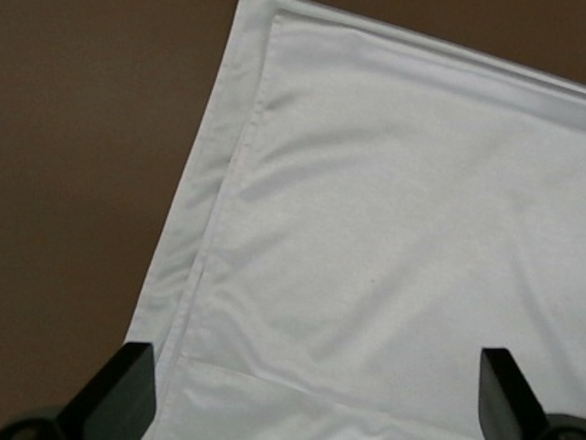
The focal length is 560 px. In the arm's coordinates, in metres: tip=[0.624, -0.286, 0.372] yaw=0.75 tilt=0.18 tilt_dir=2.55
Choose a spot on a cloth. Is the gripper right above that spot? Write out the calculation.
Cloth: at (400, 200)
Going straight down, the gripper lands at: (360, 261)
Gap right in the picture ~ 0.040 m
Gap up in the picture ~ 0.058 m
Picture right, in the arm's axes = (cos(yaw), sin(yaw)) = (cos(0.75), sin(0.75)) = (0.732, 0.682)
Picture up, in the arm's axes = (-sin(yaw), cos(yaw)) = (-0.682, 0.732)
Move = gap right * picture right + gap up * picture up = 0.040 * (0.732, 0.682) + 0.058 * (-0.682, 0.732) = (-0.010, 0.070) m
Target = tip + move = (0.624, -0.286) + (-0.010, 0.070) = (0.614, -0.216) m
Distance to move = sqrt((-0.010)**2 + 0.070**2) = 0.071 m
Lined up (within 0.02 m)? 0.071 >= 0.02, so no
